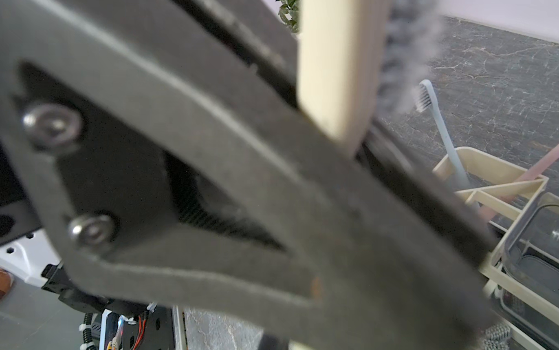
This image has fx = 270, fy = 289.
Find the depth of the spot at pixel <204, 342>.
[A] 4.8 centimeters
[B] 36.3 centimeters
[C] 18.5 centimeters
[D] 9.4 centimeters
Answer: [B] 36.3 centimeters
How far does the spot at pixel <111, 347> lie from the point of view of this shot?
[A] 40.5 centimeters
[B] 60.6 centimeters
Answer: [A] 40.5 centimeters
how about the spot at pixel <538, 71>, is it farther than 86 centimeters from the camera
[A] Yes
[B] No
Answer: [B] No
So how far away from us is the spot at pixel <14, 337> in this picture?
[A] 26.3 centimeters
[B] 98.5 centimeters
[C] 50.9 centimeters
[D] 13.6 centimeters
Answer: [C] 50.9 centimeters
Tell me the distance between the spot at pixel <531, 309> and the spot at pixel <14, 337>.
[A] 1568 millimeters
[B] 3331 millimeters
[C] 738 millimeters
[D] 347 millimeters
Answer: [C] 738 millimeters
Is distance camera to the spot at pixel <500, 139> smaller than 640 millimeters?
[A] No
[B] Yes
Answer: [B] Yes
